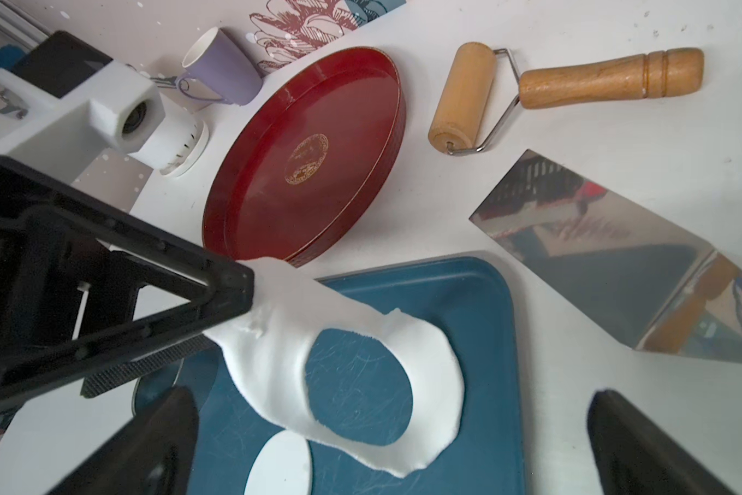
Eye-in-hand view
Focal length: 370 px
If this photo were printed on thin paper and viewed from the back against a light, which side would the wooden rolling pin near (663, 74) be on, right or left?

left

Would packing the wooden rolling pin near (663, 74) away shrink the tally of items right of the gripper in the camera's view?

yes

